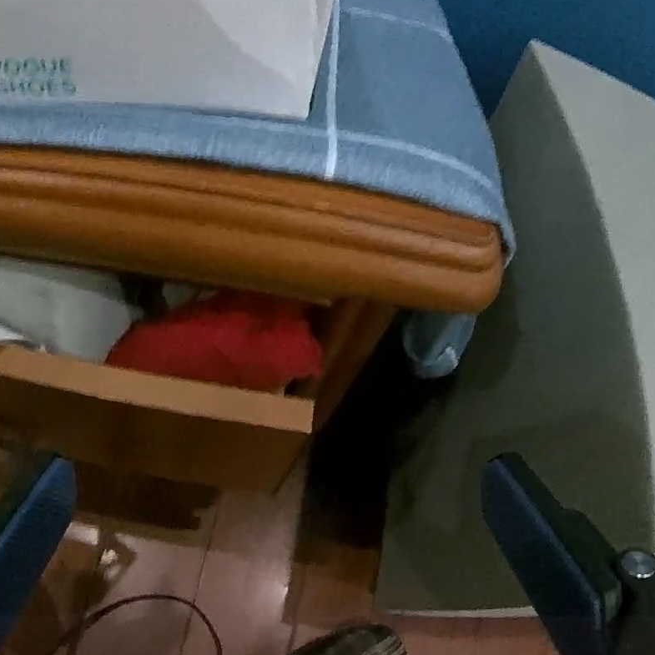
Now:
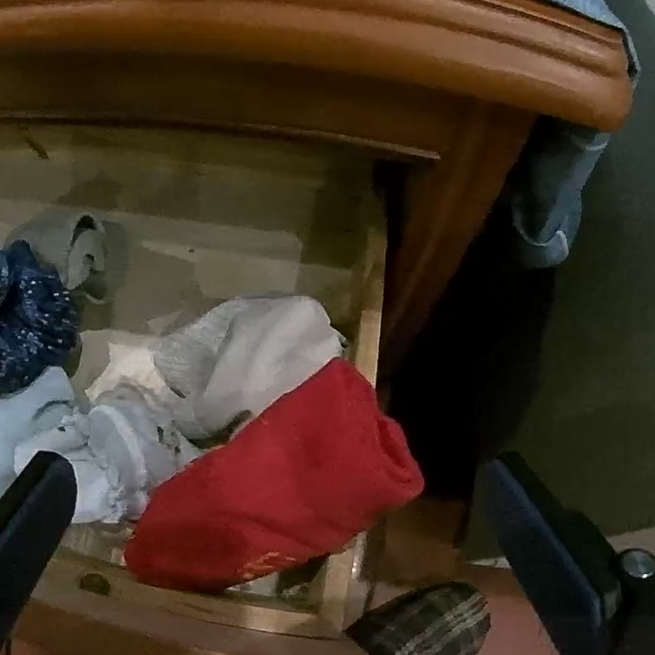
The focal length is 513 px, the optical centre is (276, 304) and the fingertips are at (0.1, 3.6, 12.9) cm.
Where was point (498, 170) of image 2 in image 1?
[384, 317]
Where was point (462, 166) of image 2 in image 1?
[349, 317]
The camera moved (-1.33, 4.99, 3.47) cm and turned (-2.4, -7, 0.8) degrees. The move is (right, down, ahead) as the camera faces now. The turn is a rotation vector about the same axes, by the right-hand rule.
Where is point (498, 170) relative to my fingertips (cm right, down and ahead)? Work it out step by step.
In image 1: (384, 317)
Lens distortion: too large to triangulate
Estimated depth ≈ 19.5 cm
Right of the camera ≈ 9.3 cm
Down from the camera ≈ -5.6 cm
Offset = (right, down, depth) - fingertips = (9.3, -5.6, 19.5) - (0.1, 3.6, 12.9) = (9.2, -9.2, 6.6) cm
Would the fingertips close on that exact spot? no
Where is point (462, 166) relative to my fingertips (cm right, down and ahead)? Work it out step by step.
In image 1: (349, 317)
Lens distortion: too large to triangulate
Estimated depth ≈ 19.9 cm
Right of the camera ≈ 7.8 cm
Down from the camera ≈ -5.7 cm
Offset = (right, down, depth) - fingertips = (7.8, -5.7, 19.9) - (0.1, 3.6, 12.9) = (7.7, -9.3, 7.0) cm
Would the fingertips close on that exact spot? no
